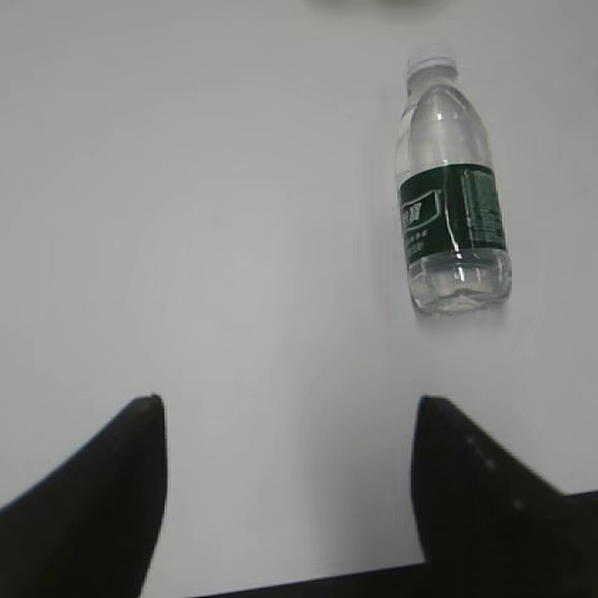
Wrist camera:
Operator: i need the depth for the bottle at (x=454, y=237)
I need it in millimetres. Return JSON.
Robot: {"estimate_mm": 359}
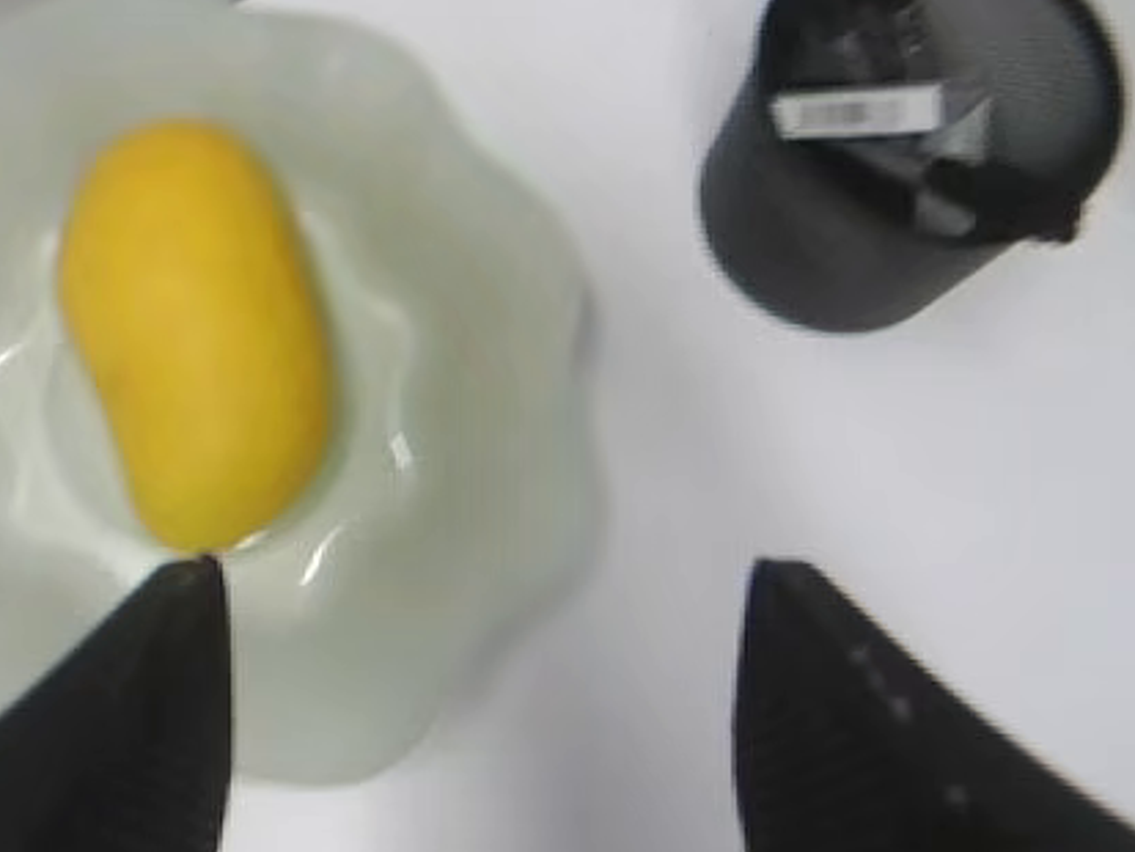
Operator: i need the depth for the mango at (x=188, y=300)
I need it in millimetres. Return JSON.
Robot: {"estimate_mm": 338}
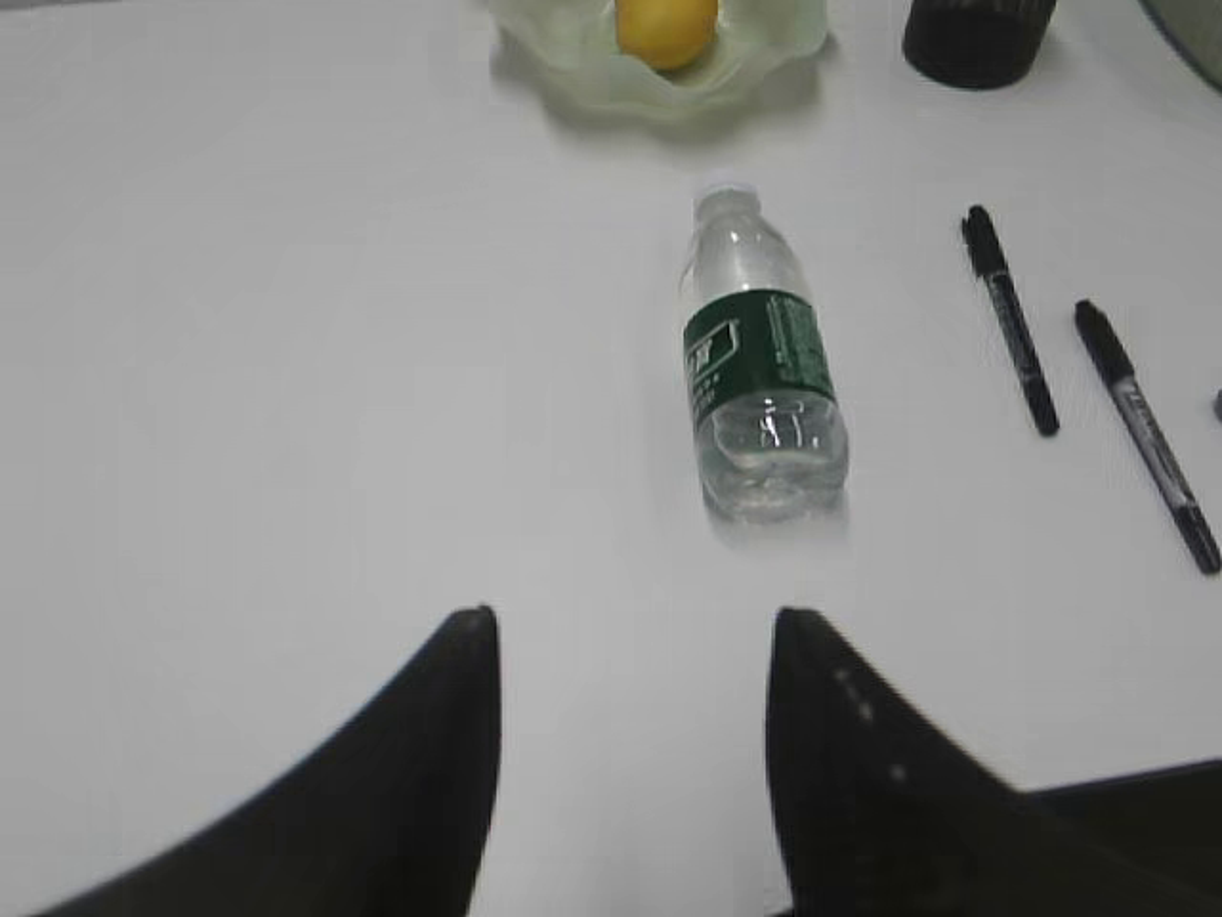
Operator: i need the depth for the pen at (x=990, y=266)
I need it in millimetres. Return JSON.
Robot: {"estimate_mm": 469}
